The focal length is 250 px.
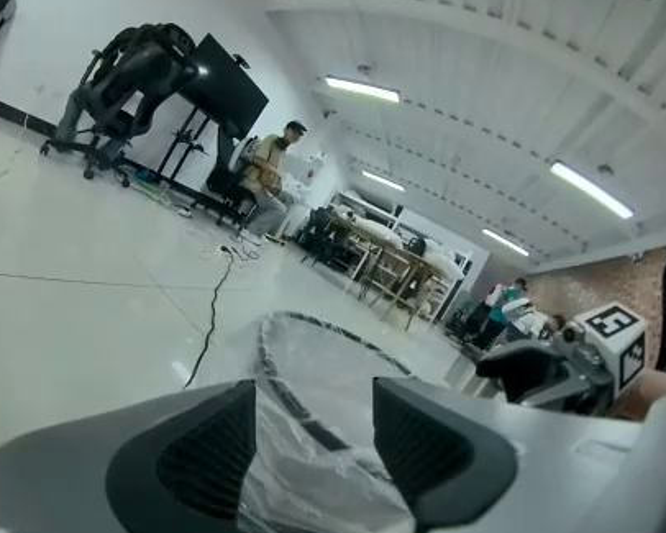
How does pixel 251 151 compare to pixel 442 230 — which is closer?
pixel 251 151

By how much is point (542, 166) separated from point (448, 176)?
6.289ft

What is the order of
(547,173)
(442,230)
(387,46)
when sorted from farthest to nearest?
1. (442,230)
2. (547,173)
3. (387,46)

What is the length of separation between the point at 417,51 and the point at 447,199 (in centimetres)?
368.4

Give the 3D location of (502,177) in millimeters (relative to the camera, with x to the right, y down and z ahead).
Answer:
(2849, -1476, 3571)

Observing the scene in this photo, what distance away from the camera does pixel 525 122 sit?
231.6 cm

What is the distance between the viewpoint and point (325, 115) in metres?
4.600

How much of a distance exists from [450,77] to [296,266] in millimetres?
2897

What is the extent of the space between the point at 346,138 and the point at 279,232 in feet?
10.167

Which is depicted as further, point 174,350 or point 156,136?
point 156,136

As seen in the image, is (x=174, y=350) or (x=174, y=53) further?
(x=174, y=53)

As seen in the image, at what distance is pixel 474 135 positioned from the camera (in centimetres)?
309.3

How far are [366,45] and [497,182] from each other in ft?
10.065

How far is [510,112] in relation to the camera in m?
2.336

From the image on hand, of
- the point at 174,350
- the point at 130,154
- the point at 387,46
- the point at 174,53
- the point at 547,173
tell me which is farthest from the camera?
the point at 547,173

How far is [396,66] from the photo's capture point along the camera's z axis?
265.7 cm

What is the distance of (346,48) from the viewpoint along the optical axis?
8.858 feet

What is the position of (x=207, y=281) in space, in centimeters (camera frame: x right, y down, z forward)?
(-48.7, 5.8, 89.5)

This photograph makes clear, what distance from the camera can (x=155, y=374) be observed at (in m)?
0.365

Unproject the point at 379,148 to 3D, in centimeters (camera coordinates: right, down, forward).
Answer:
(100.8, -252.1, 494.1)

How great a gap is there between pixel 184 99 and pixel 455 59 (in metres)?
2.950

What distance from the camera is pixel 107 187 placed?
116.8 cm

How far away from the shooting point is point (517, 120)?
7.801 feet
